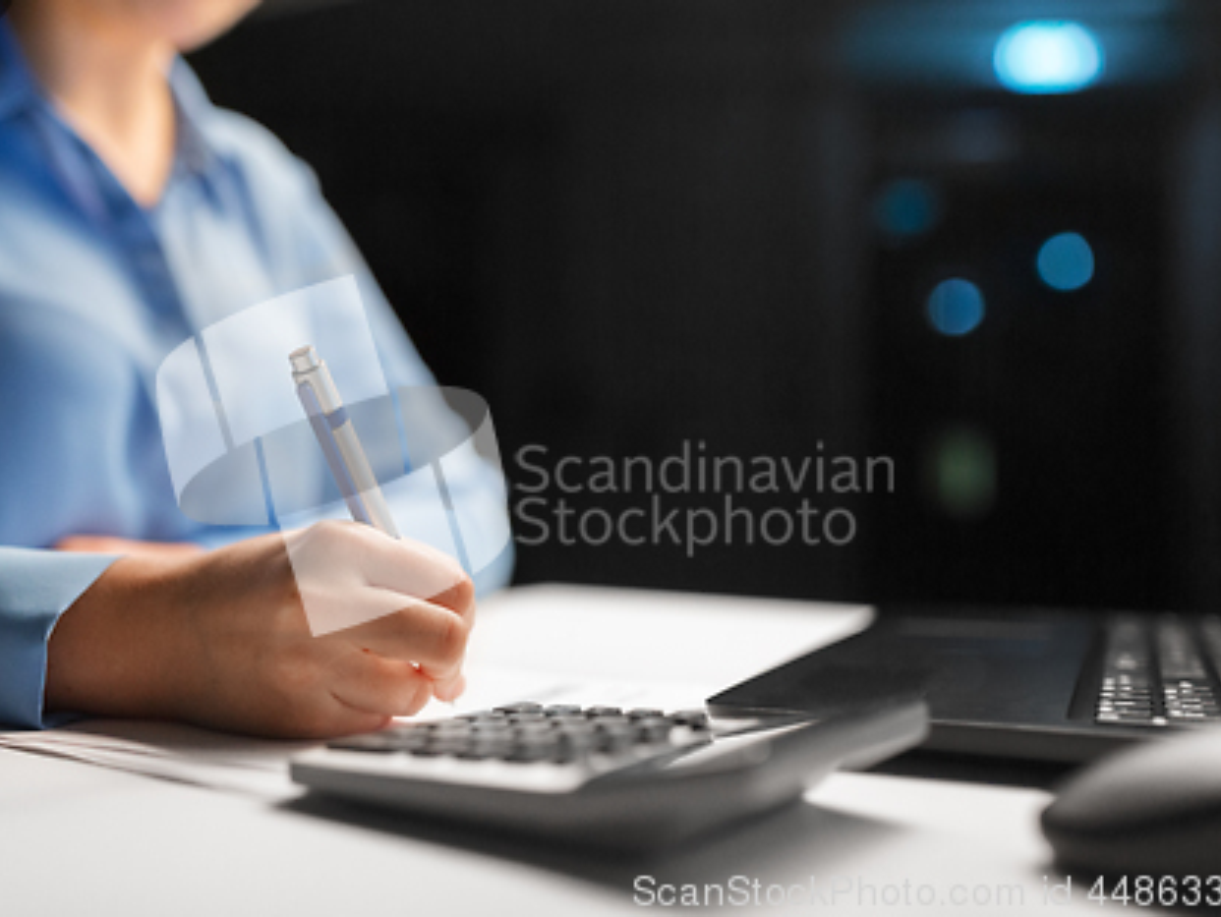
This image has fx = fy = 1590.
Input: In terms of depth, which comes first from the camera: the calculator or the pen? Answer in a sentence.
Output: Depth-wise, of the calculator and the pen, the nearer is the calculator.
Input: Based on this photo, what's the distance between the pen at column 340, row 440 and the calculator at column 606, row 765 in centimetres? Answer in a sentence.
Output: The calculator at column 606, row 765 lies at a distance from the pen at column 340, row 440 of about 17.9 centimeters.
